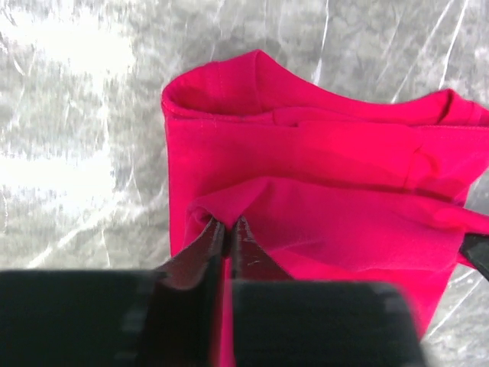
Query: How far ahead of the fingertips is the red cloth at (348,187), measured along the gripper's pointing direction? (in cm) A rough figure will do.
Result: ~5 cm
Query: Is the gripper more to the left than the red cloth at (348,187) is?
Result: Yep
